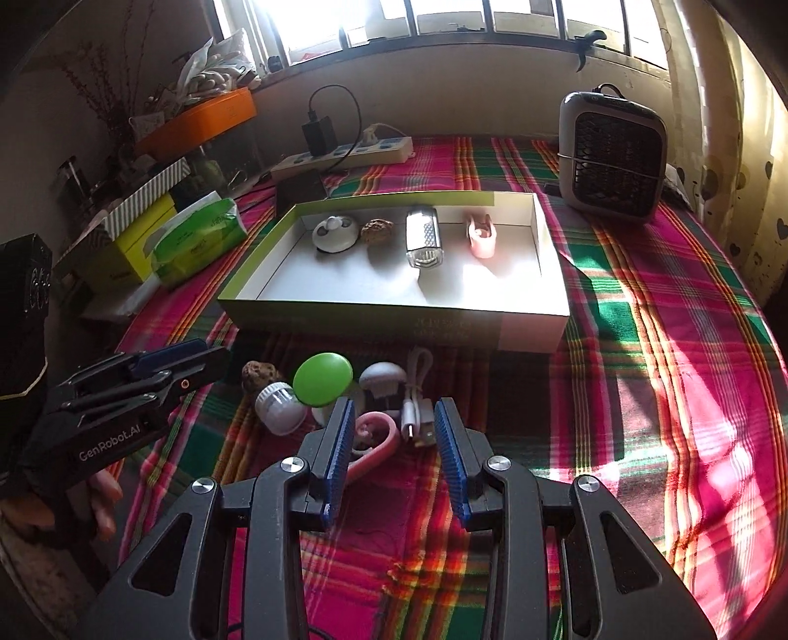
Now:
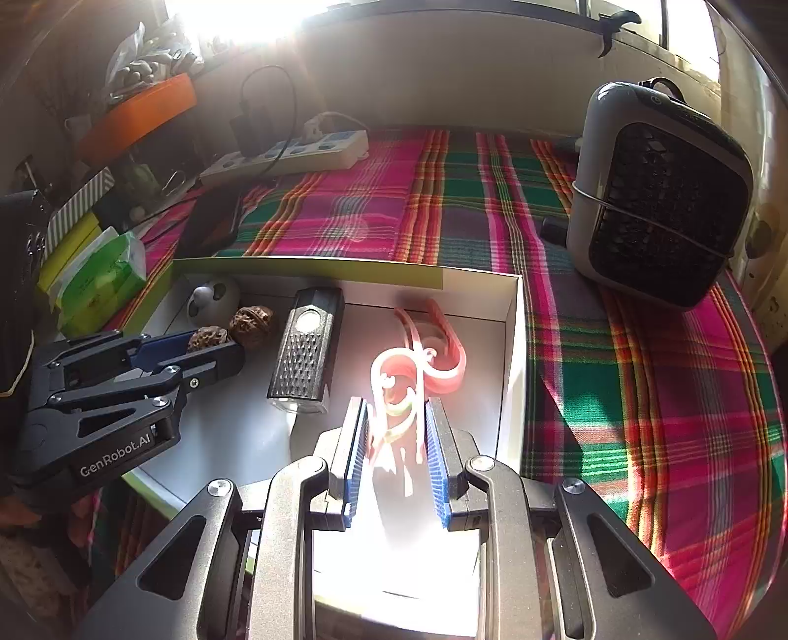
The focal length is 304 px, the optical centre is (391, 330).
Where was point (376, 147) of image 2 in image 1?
[419, 149]
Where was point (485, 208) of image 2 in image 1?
[507, 180]
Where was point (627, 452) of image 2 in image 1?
[619, 282]
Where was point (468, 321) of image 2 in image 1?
[509, 227]
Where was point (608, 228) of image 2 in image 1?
[581, 173]
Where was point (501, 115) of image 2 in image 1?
[508, 124]
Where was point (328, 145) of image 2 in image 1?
[387, 146]
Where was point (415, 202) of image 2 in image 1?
[460, 179]
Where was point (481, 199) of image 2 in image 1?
[503, 176]
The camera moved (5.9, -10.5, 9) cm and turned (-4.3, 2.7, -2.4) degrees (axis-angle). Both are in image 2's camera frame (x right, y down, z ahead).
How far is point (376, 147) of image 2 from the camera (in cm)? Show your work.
In image 1: (419, 149)
Lens distortion: too large to triangulate
Depth by eye ~ 33.7 cm
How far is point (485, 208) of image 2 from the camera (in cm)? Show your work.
In image 1: (507, 180)
Lens distortion: too large to triangulate
Depth by eye ~ 22.6 cm
